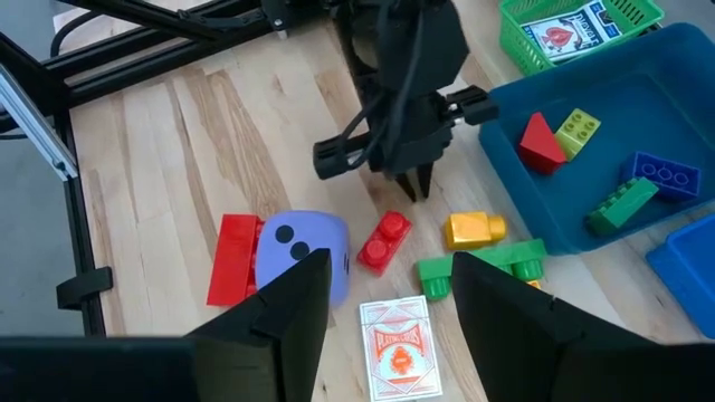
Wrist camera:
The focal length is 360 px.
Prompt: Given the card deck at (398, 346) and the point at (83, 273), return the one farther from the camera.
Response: the point at (83, 273)

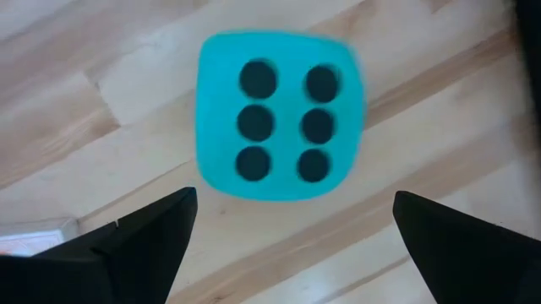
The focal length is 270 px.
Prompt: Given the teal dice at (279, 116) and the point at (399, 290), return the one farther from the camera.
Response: the point at (399, 290)

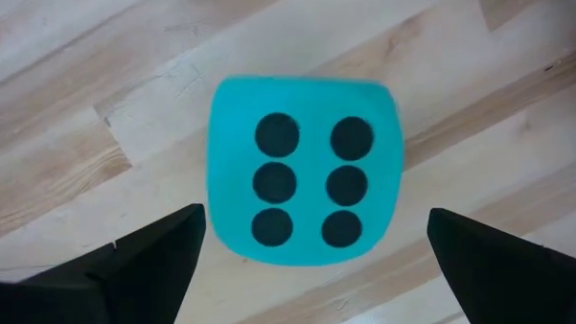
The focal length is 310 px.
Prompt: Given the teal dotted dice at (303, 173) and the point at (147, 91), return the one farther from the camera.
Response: the point at (147, 91)

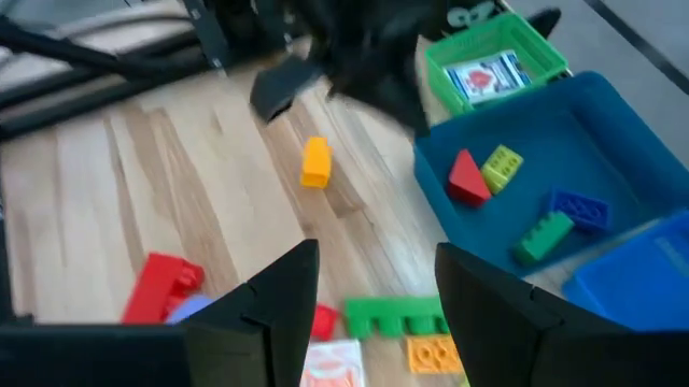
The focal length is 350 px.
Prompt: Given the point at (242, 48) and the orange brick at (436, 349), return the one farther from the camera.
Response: the point at (242, 48)

